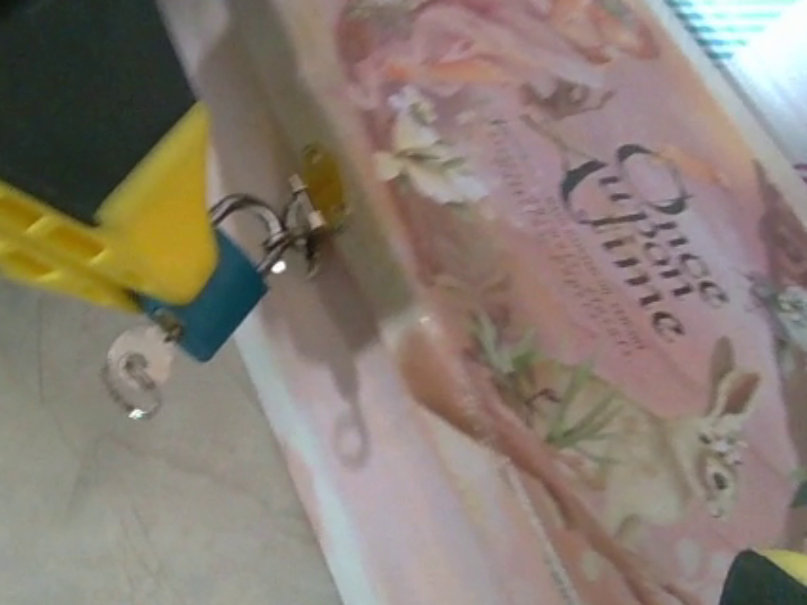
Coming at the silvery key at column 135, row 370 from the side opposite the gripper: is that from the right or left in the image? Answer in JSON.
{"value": "left"}
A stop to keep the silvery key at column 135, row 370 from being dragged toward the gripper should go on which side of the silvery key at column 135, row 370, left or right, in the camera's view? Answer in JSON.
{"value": "right"}
